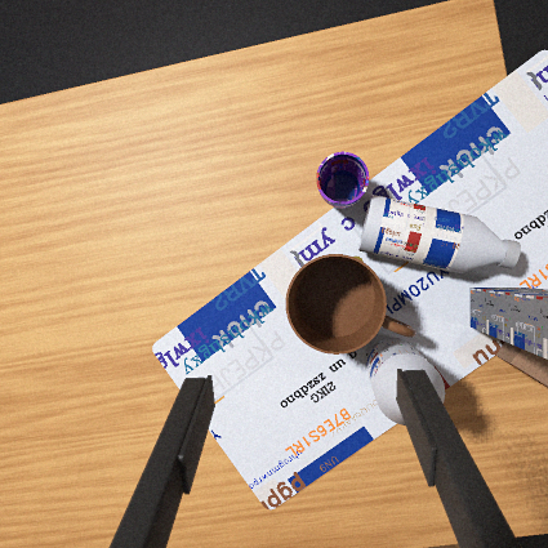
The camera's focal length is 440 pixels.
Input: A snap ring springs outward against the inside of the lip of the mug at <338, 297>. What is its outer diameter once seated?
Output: about 92 millimetres
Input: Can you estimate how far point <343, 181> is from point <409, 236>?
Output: about 113 millimetres
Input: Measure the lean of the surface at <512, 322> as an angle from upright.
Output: about 0 deg
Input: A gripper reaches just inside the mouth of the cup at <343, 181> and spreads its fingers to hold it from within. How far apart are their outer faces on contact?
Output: about 49 millimetres
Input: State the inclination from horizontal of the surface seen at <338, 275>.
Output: about 0 deg
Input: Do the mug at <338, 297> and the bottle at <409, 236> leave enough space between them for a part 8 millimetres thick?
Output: yes
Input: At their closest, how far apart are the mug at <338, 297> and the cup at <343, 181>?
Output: about 52 millimetres
